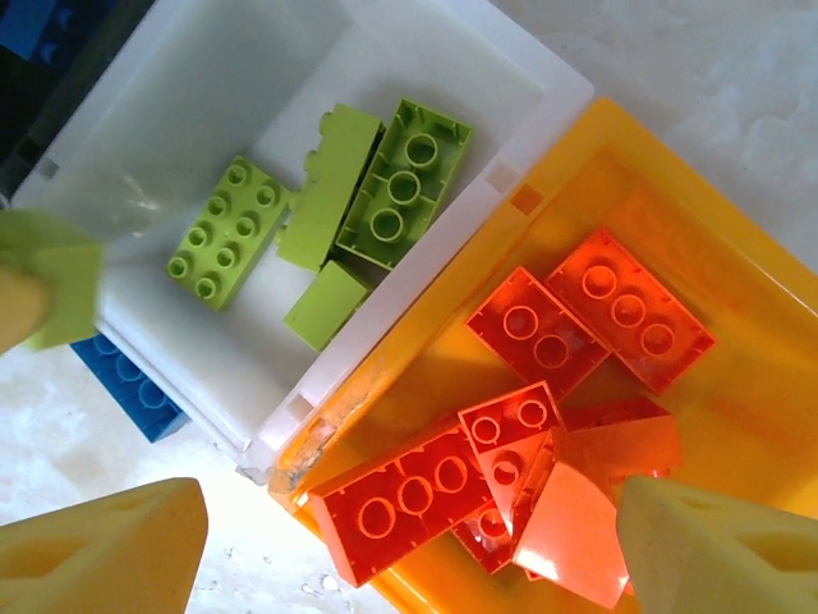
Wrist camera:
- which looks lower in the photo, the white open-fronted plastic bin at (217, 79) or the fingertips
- the fingertips
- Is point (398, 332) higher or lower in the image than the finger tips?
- higher
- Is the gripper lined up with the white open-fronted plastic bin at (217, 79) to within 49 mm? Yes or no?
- no
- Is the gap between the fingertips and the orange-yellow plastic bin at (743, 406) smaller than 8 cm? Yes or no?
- no
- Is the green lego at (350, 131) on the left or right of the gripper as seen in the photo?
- left
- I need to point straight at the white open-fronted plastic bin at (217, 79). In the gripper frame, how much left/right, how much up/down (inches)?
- left: 2.8 in; up: 2.7 in
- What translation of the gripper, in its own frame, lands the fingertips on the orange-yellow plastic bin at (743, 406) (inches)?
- right: 5.3 in; down: 1.9 in; forward: 3.8 in
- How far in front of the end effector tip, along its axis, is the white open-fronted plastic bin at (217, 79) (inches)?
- 5.3 in
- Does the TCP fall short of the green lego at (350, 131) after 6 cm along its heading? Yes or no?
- yes
